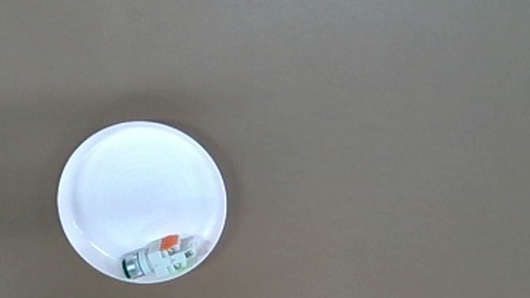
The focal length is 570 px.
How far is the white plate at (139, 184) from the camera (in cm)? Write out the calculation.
Real span ≈ 18.3 cm
Edges: (59, 204), (225, 195)
Span in pixels = √((225 - 59)² + (204 - 195)²) = 166 px
Depth = focal length · real span / span in pixels = 570 · 18.3 / 166 = 62.8 cm
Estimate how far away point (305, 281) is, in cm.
65.2
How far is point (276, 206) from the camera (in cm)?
63.1
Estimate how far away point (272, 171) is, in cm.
62.3
